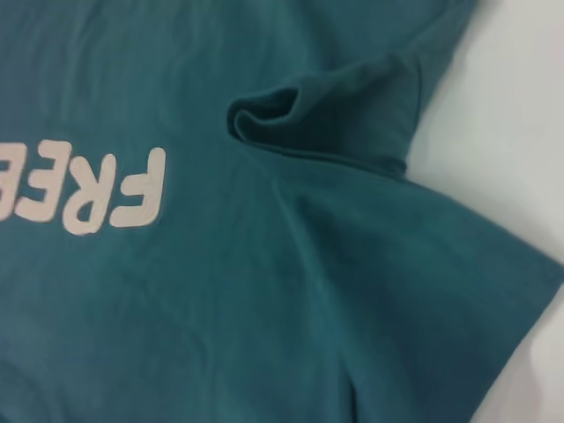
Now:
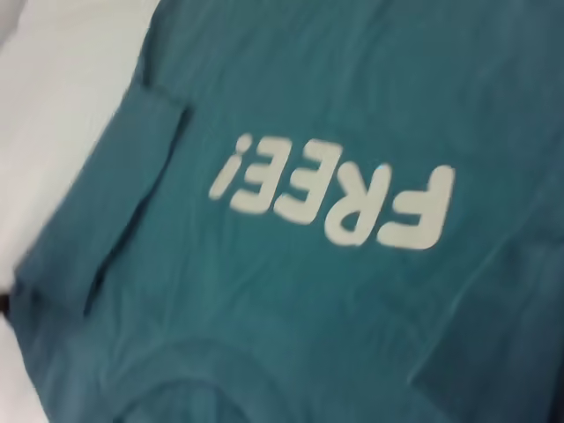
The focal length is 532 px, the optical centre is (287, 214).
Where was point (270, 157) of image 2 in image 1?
[7, 164]
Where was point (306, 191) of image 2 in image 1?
[43, 191]
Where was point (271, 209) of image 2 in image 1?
[13, 213]
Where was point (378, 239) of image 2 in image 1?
[111, 223]
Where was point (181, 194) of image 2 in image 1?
out of view
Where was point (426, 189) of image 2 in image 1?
[145, 170]
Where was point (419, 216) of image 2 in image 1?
[142, 195]
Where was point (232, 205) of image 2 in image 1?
out of view
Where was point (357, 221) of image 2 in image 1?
[91, 210]
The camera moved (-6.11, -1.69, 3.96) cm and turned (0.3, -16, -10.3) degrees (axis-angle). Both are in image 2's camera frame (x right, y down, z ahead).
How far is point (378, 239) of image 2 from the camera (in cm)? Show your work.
Same point in image 1: (111, 223)
Lens distortion: small
Corrected for the turn = (111, 223) rotated by (-0.3, 16, 10.3) degrees = (266, 208)
Parallax in x = 266 - 378 = -112 px
Pixels from centre = 266 - 287 = -21 px
Depth = (focal length · move right - pixels from centre · move ahead) / parallax = (532 · (-6.11) - (-21) · 3.96) / (-112) = (-3250.52 - (-83.16)) / (-112) = -3167.36 / (-112) = 28.3 cm
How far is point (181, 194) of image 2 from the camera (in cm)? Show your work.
Same point in image 1: out of view, so can't triangulate
Estimated depth ≈ 39.7 cm
